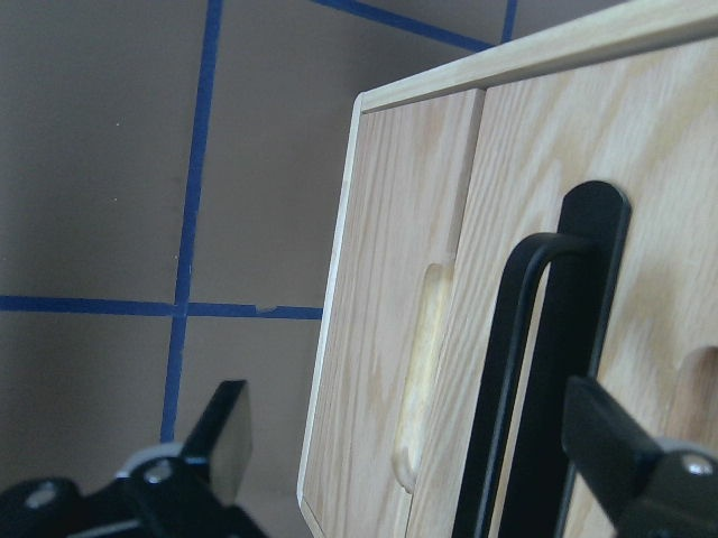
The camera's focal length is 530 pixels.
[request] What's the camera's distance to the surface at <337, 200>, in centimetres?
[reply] Roughly 41.3 centimetres
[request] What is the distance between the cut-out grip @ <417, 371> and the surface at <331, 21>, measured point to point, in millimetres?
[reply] Roughly 263 millimetres
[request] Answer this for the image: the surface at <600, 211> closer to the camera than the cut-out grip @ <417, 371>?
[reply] Yes
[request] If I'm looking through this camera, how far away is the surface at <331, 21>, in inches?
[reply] Roughly 15.2 inches
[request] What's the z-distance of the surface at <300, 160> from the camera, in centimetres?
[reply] Roughly 39.5 centimetres
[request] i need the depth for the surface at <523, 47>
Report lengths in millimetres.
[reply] Roughly 232 millimetres
